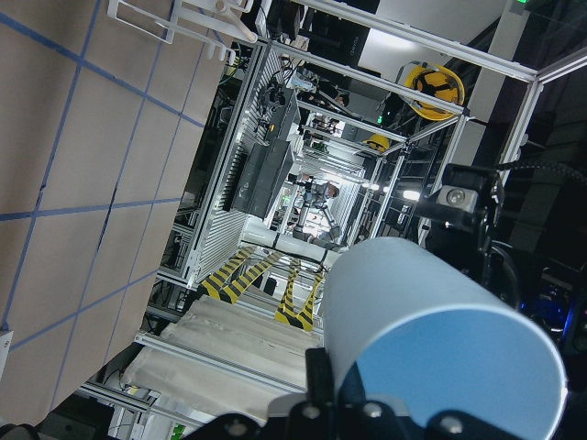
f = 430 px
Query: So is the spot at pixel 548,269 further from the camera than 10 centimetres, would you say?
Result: yes
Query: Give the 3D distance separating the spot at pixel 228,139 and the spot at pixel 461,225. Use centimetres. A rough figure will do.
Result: Best guess: 176 centimetres.
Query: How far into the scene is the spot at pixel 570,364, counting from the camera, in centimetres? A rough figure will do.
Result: That's 27 centimetres.
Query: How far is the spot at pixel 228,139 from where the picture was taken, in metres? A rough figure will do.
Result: 1.90 metres.
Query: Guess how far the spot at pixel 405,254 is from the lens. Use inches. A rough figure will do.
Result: Roughly 7 inches.
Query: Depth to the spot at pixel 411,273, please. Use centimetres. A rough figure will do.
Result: Maybe 15 centimetres.
